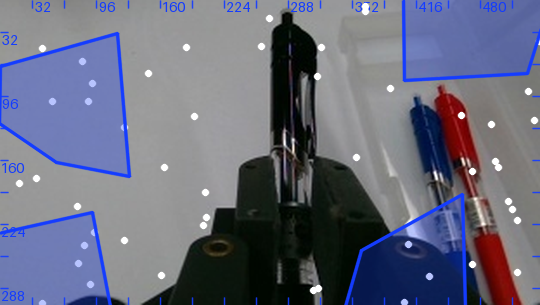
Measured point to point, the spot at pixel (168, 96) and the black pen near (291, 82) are 14.3 cm apart.
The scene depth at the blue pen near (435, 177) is 20.3 cm.
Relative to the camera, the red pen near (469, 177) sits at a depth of 20.3 cm.
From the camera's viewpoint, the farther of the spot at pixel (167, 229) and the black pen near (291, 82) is the spot at pixel (167, 229).
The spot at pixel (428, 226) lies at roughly 19.9 cm from the camera.
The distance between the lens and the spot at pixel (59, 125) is 22.8 cm.
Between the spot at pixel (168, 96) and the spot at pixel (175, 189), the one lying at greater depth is the spot at pixel (168, 96).
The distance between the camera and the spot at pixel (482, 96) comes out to 23.3 cm.
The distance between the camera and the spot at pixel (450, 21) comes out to 25.3 cm.
